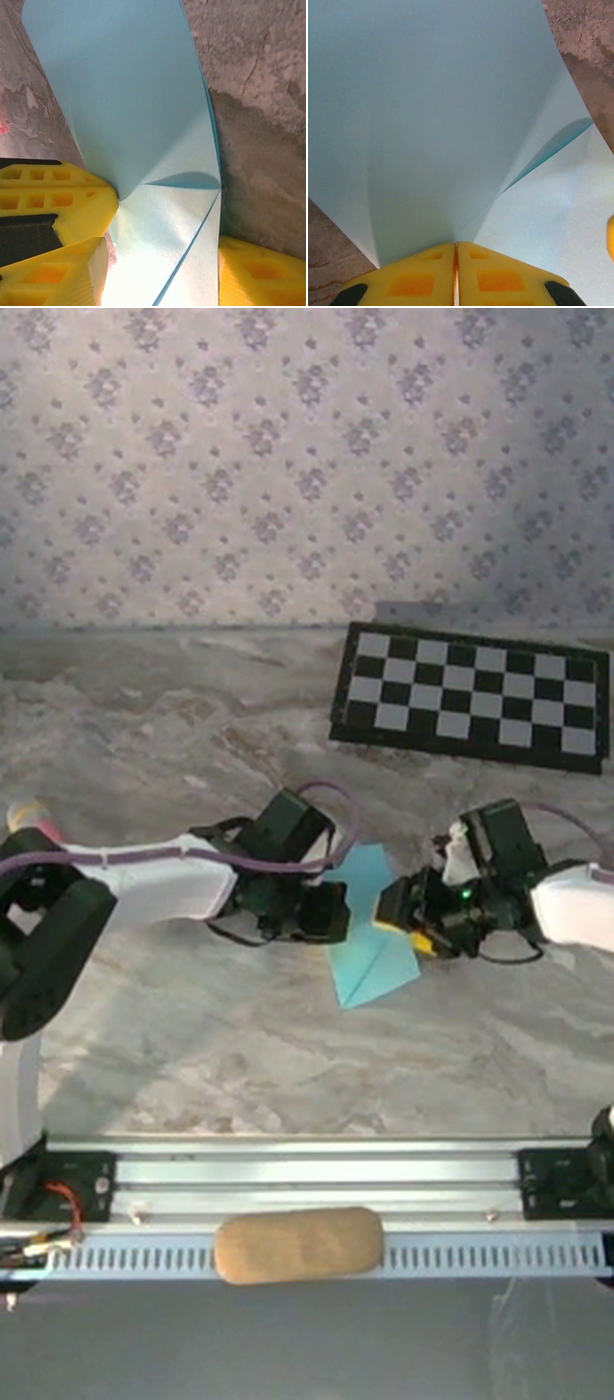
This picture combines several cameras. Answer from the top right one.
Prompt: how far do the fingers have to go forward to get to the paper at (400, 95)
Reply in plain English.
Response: The fingertips would come level with the paper at (400, 95) after a forward move of 0.7 cm.

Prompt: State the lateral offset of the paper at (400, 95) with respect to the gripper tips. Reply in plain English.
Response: In the left-right direction, the paper at (400, 95) is displaced from the claw by 1.6 cm to the left.

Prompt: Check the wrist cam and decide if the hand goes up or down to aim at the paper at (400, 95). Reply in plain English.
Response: In the gripper's camera frame, the direction toward the paper at (400, 95) is up.

